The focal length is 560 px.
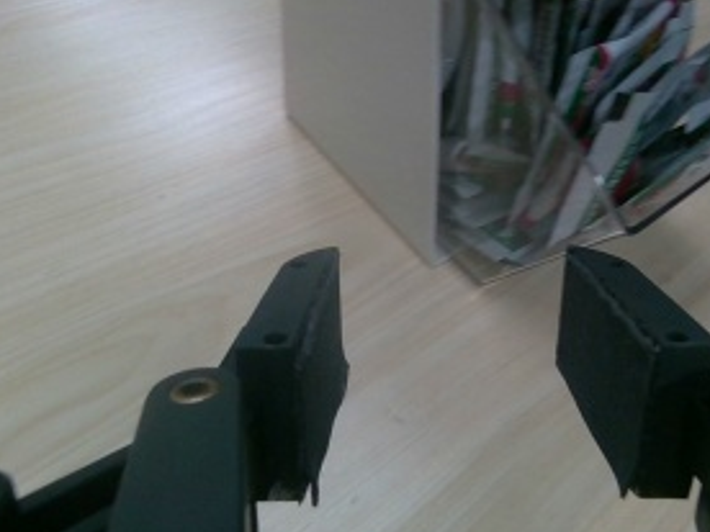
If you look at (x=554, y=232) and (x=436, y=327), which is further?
(x=436, y=327)

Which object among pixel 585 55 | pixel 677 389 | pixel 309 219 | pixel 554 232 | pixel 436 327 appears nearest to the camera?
pixel 677 389

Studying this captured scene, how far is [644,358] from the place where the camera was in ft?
0.23

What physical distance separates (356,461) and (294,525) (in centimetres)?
2.8

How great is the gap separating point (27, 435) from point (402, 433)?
12.2 centimetres

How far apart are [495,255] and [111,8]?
0.28m

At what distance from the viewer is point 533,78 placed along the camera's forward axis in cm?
16.0

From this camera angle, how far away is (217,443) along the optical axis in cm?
6.2

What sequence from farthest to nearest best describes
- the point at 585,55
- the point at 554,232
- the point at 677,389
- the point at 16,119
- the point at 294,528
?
1. the point at 16,119
2. the point at 554,232
3. the point at 294,528
4. the point at 585,55
5. the point at 677,389

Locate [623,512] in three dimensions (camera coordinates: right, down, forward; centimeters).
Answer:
(9.1, 8.4, 18.2)

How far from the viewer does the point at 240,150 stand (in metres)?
0.28

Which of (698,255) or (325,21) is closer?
(325,21)

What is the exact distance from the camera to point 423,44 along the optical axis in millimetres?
186

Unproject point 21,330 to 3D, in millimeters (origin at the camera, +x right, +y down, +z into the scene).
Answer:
(-120, 23, 211)

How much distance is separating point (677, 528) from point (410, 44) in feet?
0.62

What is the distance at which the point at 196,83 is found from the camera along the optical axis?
31.2cm

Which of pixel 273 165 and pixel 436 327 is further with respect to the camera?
pixel 273 165

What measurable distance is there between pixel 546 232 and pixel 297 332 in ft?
0.48

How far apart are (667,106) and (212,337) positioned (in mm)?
183

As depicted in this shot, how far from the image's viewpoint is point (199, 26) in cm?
34.8

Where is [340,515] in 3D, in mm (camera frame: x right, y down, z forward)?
(-4, 79, 178)

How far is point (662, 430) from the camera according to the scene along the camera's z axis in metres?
0.07

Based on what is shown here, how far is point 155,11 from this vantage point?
0.35 meters
